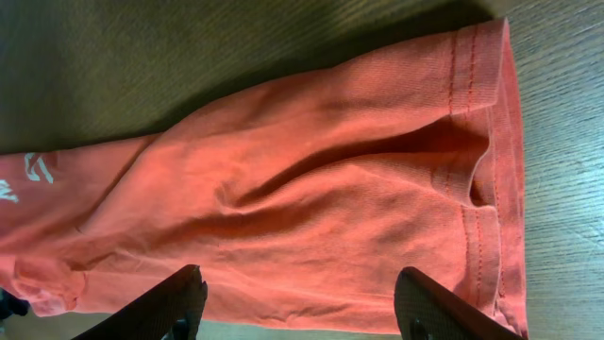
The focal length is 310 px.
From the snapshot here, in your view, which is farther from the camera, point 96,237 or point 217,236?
point 96,237

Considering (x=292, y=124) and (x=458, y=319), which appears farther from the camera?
(x=292, y=124)

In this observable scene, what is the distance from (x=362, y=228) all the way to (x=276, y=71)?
0.318ft

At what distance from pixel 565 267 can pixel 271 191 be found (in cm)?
15.9

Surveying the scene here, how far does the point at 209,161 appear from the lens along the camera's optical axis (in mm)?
193

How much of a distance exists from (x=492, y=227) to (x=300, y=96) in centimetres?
11.1

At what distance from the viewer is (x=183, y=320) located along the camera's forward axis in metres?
0.080

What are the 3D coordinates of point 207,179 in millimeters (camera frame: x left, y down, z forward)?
(62, 7, 207)

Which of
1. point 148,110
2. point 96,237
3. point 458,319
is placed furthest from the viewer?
point 96,237

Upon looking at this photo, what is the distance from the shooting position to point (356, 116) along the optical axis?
13.7cm

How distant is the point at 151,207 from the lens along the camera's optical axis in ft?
0.815

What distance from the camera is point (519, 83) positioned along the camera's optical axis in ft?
0.410

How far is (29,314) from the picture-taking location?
0.621m

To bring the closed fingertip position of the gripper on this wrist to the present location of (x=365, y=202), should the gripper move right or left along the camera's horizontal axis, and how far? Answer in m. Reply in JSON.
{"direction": "right", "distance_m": 0.035}

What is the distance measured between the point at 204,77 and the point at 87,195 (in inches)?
7.34

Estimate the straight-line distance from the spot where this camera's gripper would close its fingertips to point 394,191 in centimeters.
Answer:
7.9

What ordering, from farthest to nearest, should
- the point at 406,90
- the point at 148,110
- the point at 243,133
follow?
1. the point at 148,110
2. the point at 243,133
3. the point at 406,90

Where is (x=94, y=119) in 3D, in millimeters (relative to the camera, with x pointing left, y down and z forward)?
(164, -40, 244)

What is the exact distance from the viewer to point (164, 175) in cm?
21.8

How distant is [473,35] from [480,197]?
72mm

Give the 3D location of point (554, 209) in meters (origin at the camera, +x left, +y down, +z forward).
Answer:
(-0.119, 0.019, 0.142)

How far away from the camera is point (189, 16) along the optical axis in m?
0.169

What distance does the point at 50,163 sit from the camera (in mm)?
274

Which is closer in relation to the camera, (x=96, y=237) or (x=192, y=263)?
(x=192, y=263)

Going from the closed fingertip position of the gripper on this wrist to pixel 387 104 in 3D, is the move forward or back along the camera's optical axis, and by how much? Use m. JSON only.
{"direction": "forward", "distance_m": 0.034}

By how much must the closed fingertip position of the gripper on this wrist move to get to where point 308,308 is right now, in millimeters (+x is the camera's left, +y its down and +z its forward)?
(-7, 73, 141)

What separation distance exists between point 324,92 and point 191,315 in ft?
0.339
